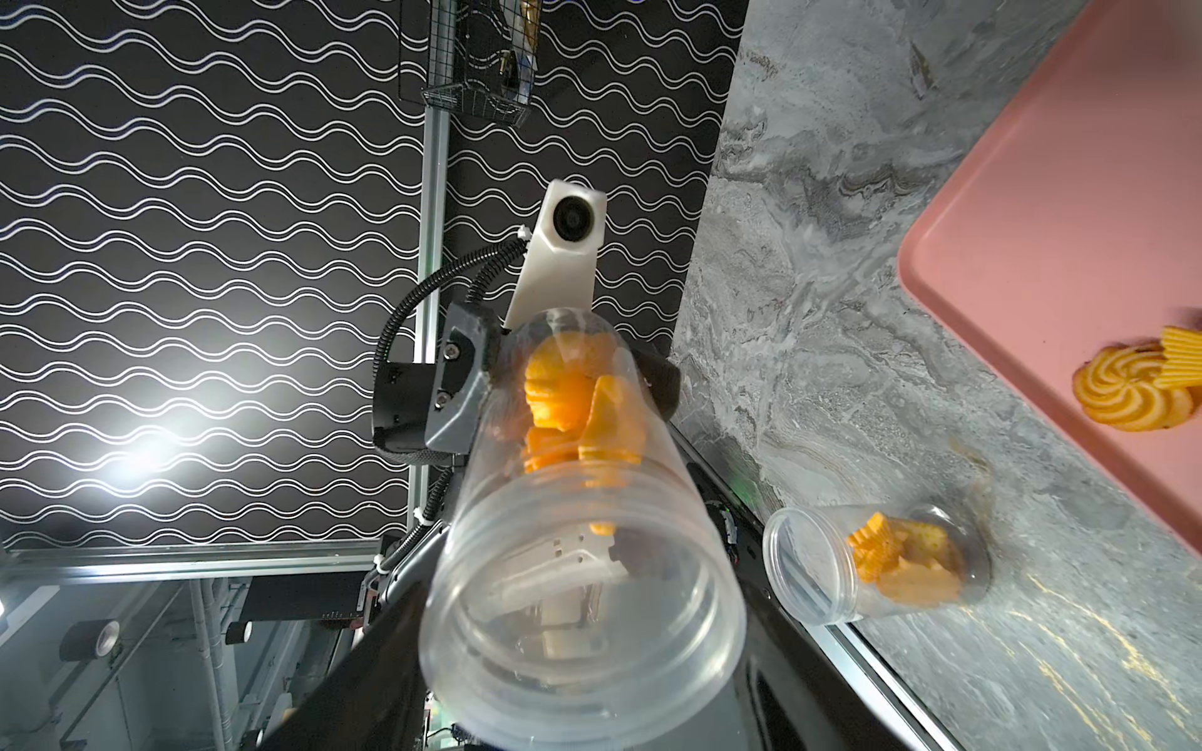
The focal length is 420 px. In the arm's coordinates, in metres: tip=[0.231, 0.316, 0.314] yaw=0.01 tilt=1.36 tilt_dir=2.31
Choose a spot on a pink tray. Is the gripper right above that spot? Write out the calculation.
Pink tray: pixel (1049, 256)
Where the gripper would land: (585, 607)
Offset right in the image ≈ -0.018 m, ignoring height (the point only appears right of the landing spot because of the viewpoint)
Offset up in the image ≈ 0.162 m
Image right, in the arm's axes = (cos(yaw), sin(yaw)) = (cos(0.01), sin(0.01)) = (1.000, 0.010)
Image up, in the arm's axes = (-sin(yaw), cos(yaw)) = (-0.010, 1.000)
Move = offset right × image right + offset up × image up = -0.018 × (1.000, 0.010) + 0.162 × (-0.010, 1.000) = (-0.020, 0.162) m
New position = tip + move = (0.231, 0.316) + (-0.020, 0.162) = (0.211, 0.478) m
Length of the move = √((-0.020)² + 0.162²) = 0.163 m
Lined up (within 0.02 m)? 0.163 ≥ 0.02, so no
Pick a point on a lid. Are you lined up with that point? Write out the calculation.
Lid: pixel (807, 554)
Where the gripper would land: (585, 607)
Offset right in the image ≈ -0.127 m, ignoring height (the point only appears right of the landing spot because of the viewpoint)
Offset up in the image ≈ 0.005 m
Image right, in the arm's axes = (cos(yaw), sin(yaw)) = (cos(0.01), sin(0.01)) = (1.000, 0.010)
Image up, in the arm's axes = (-sin(yaw), cos(yaw)) = (-0.010, 1.000)
Move = offset right × image right + offset up × image up = -0.127 × (1.000, 0.010) + 0.005 × (-0.010, 1.000) = (-0.127, 0.004) m
New position = tip + move = (0.231, 0.316) + (-0.127, 0.004) = (0.104, 0.320) m
Length of the move = √((-0.127)² + 0.004²) = 0.127 m
Lined up (within 0.02 m)? 0.127 ≥ 0.02, so no
